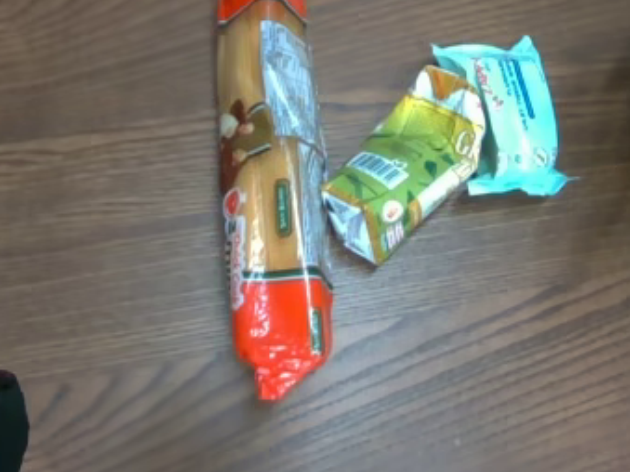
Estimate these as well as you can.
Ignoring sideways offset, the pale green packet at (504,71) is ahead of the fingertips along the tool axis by 33.4 centimetres.
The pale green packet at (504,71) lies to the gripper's right.
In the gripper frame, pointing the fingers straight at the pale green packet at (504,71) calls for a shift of 11.8 centimetres to the right and 3.4 centimetres down.
